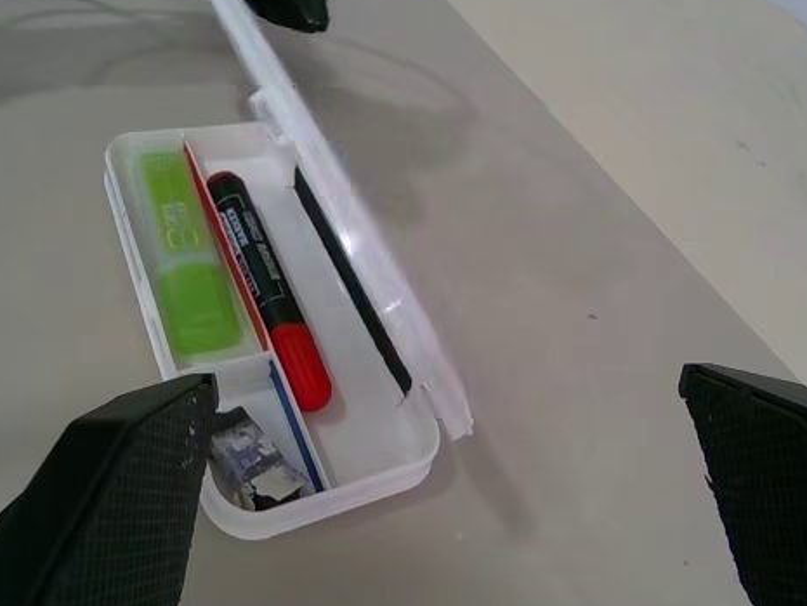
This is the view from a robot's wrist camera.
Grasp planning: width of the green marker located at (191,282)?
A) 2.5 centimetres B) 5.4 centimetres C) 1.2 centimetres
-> A
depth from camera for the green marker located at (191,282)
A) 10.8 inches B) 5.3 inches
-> A
